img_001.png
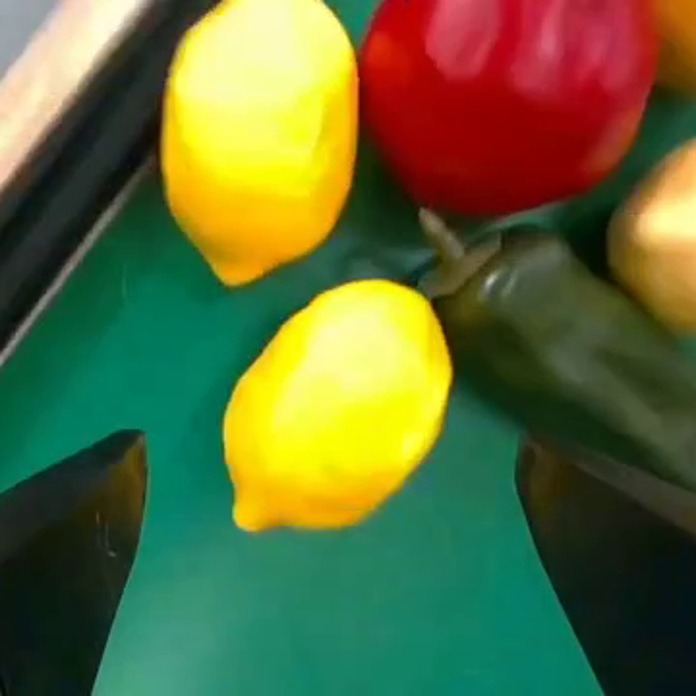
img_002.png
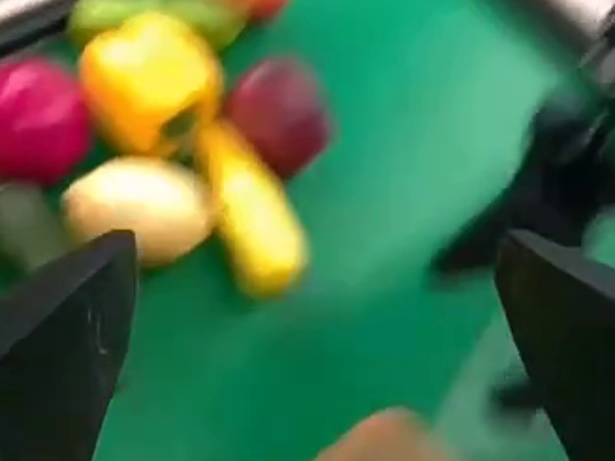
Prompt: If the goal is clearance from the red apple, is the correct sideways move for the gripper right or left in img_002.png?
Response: right

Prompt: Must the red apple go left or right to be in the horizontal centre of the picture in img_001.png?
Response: left

